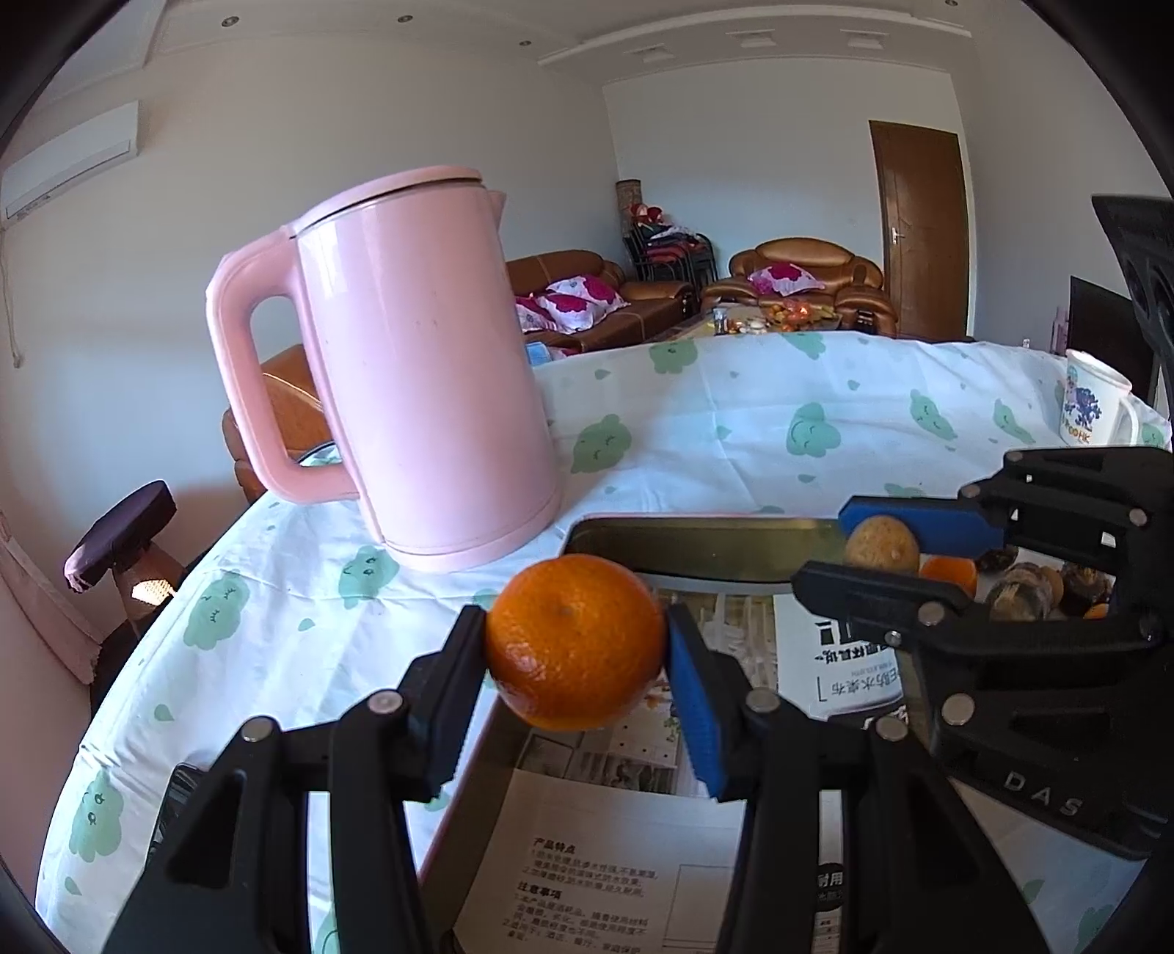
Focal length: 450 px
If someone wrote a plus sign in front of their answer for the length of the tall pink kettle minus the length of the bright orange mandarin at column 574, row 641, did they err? No.
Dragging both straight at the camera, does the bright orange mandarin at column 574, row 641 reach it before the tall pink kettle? Yes.
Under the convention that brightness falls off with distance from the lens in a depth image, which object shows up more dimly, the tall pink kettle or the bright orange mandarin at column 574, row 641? The tall pink kettle.
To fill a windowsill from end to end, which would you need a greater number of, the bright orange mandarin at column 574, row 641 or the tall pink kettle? The bright orange mandarin.
